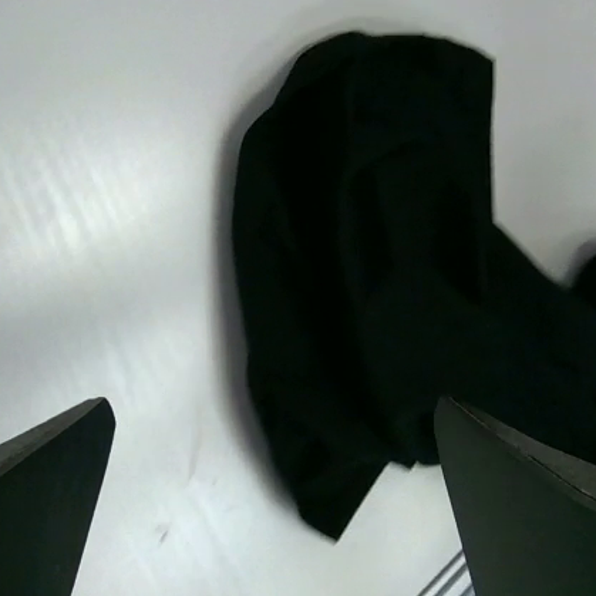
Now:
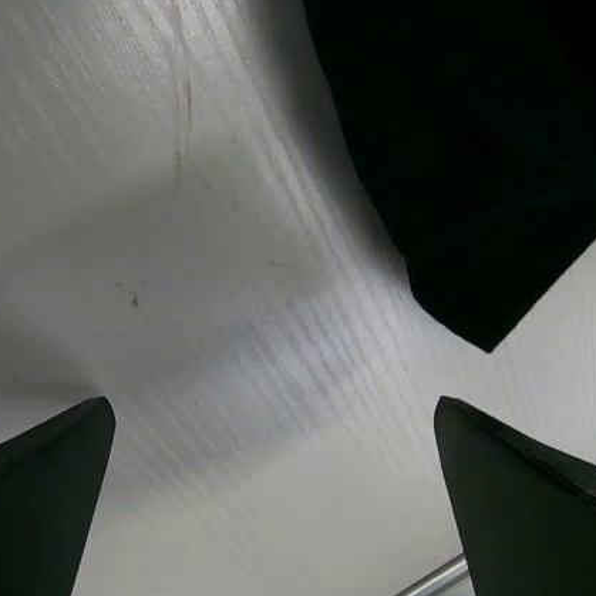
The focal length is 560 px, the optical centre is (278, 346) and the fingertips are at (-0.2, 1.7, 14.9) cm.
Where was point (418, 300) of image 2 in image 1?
[302, 516]
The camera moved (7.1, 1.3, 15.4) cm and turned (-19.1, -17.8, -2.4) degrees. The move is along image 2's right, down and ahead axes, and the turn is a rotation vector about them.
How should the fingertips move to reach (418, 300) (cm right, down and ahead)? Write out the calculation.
In image 1: (302, 516)
Lens distortion: small
With the camera's turn undone = (302, 516) rotated by (19.1, 17.8, 2.4) degrees = (477, 332)
Shift in x = 477 - 418 = 59 px
Pixels from centre = 477 - 278 = 199 px
Depth = (focal length * move right - pixels from centre * move ahead) / shift = (560 * 7.1 - 199 * 15.4) / 59 = (3976 - 3064.6) / 59 = 911.4 / 59 = 15.4 cm
Right of the camera = (x - centre x) * depth / focal length = (418 - 278) * 15.4 / 560 = 3.9 cm
Down from the camera = (y - centre y) * depth / focal length = (300 - 346) * 15.4 / 560 = -1.3 cm
Offset = (right, down, depth) - fingertips = (3.9, -1.3, 15.4) - (-0.2, 1.7, 14.9) = (4.1, -3.0, 0.5) cm
Between the fingers? no
